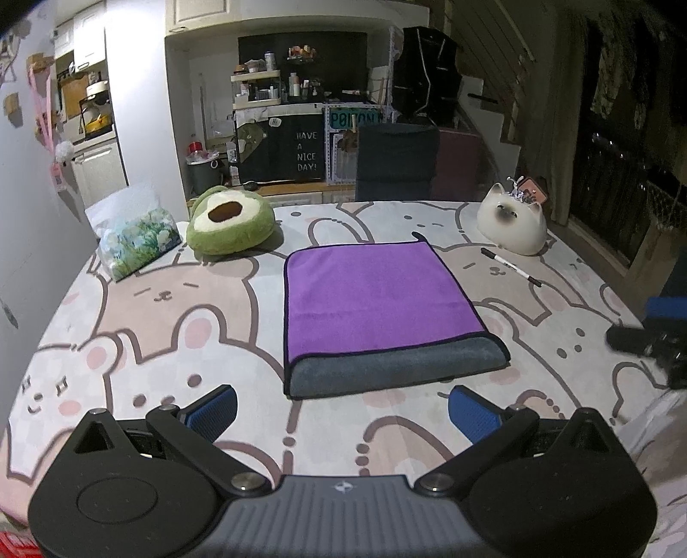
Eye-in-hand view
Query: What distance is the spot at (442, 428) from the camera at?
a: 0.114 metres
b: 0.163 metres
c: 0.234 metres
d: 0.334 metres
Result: d: 0.334 metres
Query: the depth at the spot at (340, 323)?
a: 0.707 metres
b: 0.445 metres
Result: b: 0.445 metres
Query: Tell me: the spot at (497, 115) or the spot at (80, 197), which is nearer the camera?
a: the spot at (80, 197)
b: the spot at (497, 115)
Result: a: the spot at (80, 197)
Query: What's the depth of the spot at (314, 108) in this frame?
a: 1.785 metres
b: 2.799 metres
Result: a: 1.785 metres
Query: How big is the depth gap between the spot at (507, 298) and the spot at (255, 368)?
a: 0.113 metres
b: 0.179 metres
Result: a: 0.113 metres
